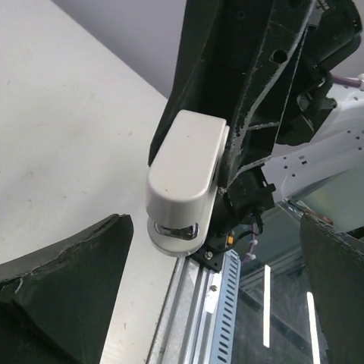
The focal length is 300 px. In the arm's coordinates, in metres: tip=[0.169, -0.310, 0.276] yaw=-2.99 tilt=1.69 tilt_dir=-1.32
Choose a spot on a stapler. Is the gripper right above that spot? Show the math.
Stapler: at (186, 178)
Where the gripper would land: (43, 356)
Error right in the picture ≈ -0.036 m, after correcting for the viewing angle (in raw pixels, the point is right of the landing spot)
Error up in the picture ≈ -0.021 m, after correcting for the viewing angle (in raw pixels, the point is above the landing spot)
Picture right, in the arm's axes = (cos(yaw), sin(yaw)) = (cos(-2.99), sin(-2.99)) = (-0.989, -0.151)
Picture up, in the arm's axes = (-sin(yaw), cos(yaw)) = (0.151, -0.989)
Move = error right × picture right + error up × picture up = -0.036 × (-0.989, -0.151) + (-0.021) × (0.151, -0.989) = (0.032, 0.026) m
New position = tip + move = (0.169, -0.310) + (0.032, 0.026) = (0.201, -0.284) m
Distance to move = √(0.032² + 0.026²) = 0.041 m
Lined up (within 0.02 m)? 0.041 ≥ 0.02, so no
